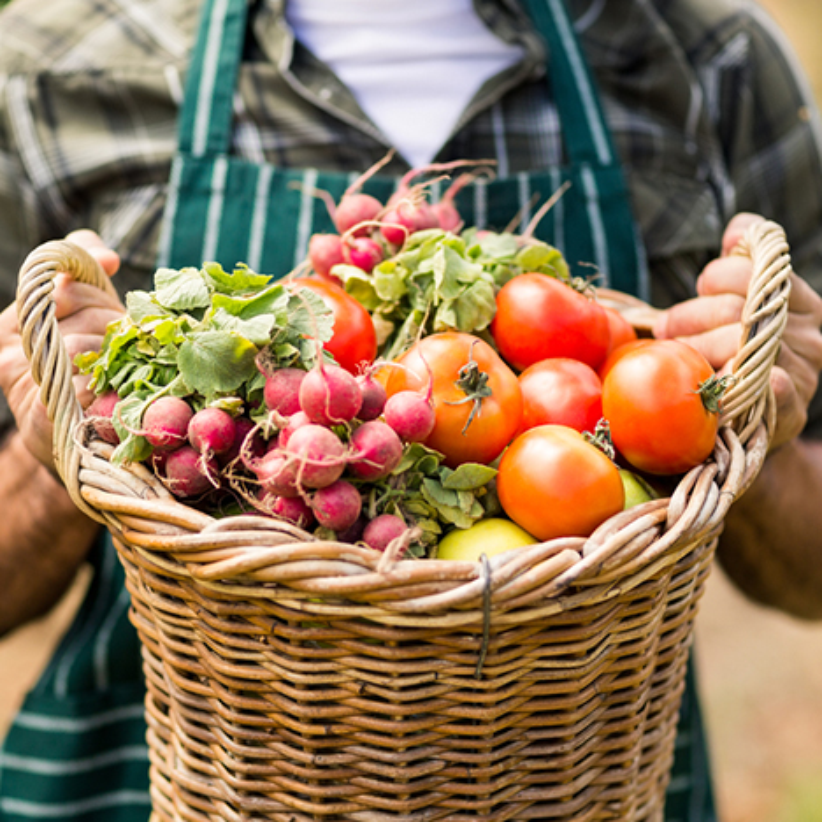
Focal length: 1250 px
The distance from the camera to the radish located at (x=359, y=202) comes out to 88.5 centimeters.
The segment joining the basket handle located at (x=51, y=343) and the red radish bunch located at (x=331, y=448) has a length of 17.8 centimeters.
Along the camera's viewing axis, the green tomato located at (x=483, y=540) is 72.4 centimeters out.
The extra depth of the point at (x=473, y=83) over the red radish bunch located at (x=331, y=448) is 40.1 centimeters.
